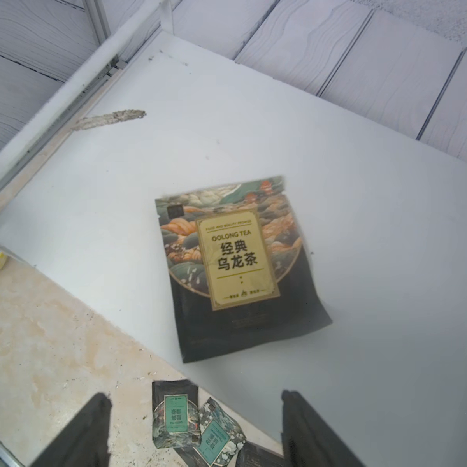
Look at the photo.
What depth would a depth sensor at the camera report for the oolong tea bag seen at (x=176, y=432)? -> Approximately 41.1 cm.
Up or down from the gripper's aim in the wrist cam: how far to the oolong tea bag seen at (x=176, y=432)? -> Target offset 33.6 cm down.
How far left/right must the TCP travel to sit in line with the oolong tea bag seen at (x=176, y=432)? -> 3.6 cm to the left or so.
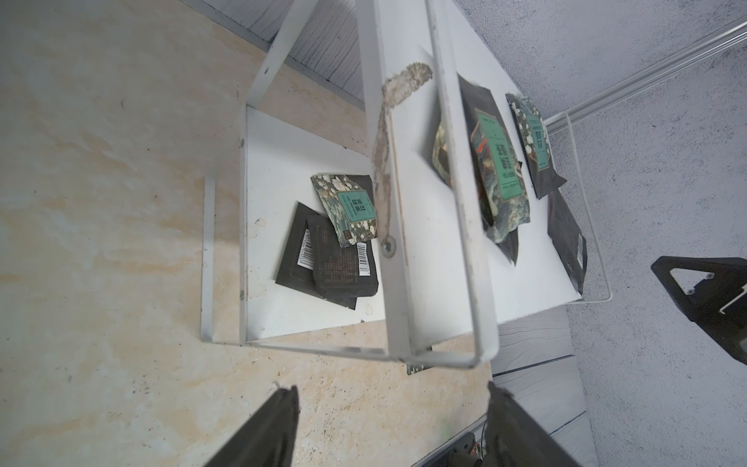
What depth would a depth sensor at the camera report for the green-labelled tea bag seen at (x=546, y=179)? -> Approximately 22.7 cm.
Up or down from the gripper's aim in the wrist cam: how far to the green-labelled tea bag seen at (x=546, y=179)? -> Target offset 3.5 cm up.
How far left/right must the TCP travel to sit in line with the green-labelled tea bag seen at (x=546, y=179)? -> 14.2 cm to the right or so.
